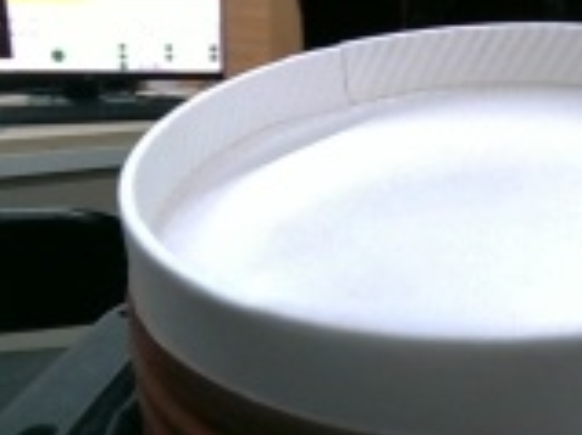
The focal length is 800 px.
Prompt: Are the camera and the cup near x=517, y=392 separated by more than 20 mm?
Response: Yes.

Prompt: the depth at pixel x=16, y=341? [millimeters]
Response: Around 1577 mm.

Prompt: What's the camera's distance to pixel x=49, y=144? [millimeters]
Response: Around 1539 mm.

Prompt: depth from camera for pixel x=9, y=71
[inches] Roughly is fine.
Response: Around 72 in.

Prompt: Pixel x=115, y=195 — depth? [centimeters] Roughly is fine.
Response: Around 160 cm.

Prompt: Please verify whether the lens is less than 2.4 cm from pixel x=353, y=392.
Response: No.

